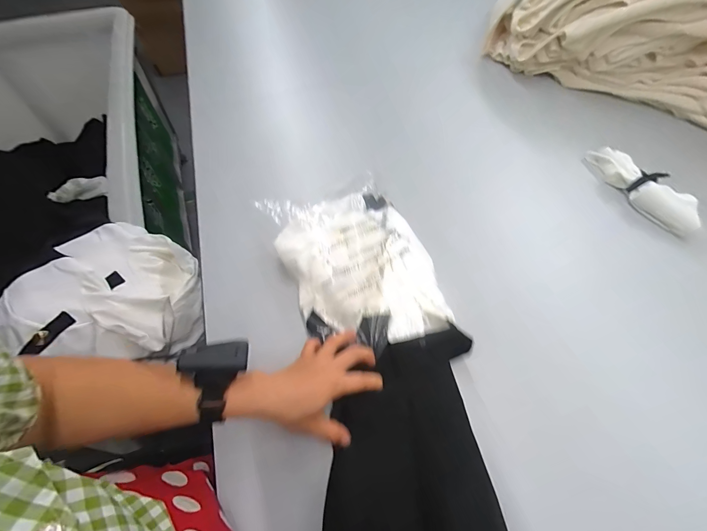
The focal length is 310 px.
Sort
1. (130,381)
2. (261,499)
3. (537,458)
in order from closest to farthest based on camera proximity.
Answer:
(130,381) → (261,499) → (537,458)

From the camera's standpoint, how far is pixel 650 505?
0.61 m

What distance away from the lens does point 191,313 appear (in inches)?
27.01

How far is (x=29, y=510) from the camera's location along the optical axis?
0.555 feet

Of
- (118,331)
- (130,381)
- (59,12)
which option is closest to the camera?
(130,381)

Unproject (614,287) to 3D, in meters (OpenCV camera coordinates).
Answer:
(0.624, 0.054, 0.751)

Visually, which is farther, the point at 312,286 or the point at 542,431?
the point at 542,431

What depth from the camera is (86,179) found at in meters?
1.36

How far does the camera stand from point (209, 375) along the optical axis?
1.114 feet

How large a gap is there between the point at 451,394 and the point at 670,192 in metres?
0.56

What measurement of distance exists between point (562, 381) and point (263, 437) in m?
0.73

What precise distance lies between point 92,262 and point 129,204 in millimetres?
1099

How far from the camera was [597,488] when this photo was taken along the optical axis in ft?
2.16

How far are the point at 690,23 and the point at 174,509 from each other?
1213 millimetres

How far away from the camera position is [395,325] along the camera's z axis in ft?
1.57

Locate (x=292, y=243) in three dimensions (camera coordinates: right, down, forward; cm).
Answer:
(-10.4, -3.7, 53.4)

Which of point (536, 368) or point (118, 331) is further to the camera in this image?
point (536, 368)

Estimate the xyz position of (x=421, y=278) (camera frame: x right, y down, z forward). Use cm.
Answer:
(10.9, 2.1, 50.8)

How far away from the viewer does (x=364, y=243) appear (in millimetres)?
481

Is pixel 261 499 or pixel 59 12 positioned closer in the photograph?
pixel 261 499

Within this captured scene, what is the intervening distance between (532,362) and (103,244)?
102.4cm

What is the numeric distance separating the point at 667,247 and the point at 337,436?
2.655ft

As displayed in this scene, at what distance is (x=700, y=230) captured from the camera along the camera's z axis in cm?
65.6
